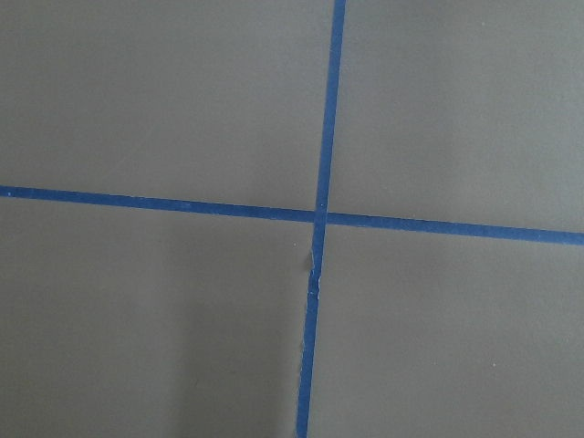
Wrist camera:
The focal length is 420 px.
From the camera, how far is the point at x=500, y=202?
35.7 centimeters
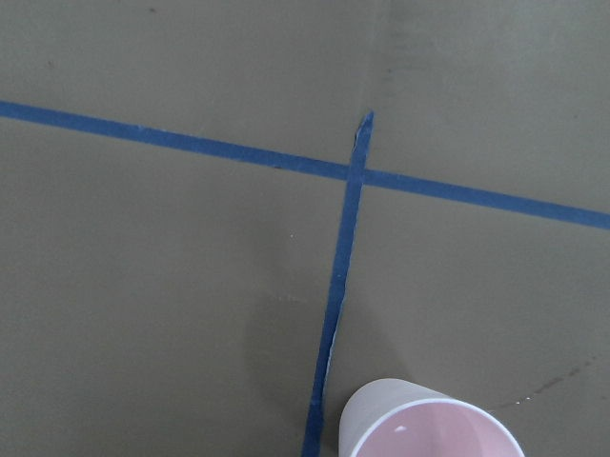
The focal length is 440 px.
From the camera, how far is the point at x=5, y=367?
25.1 centimeters
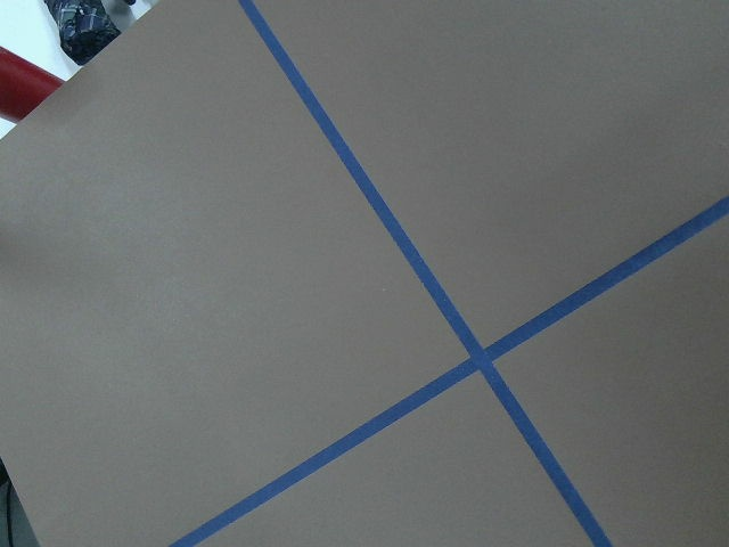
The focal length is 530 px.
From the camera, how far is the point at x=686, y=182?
34.6 centimeters
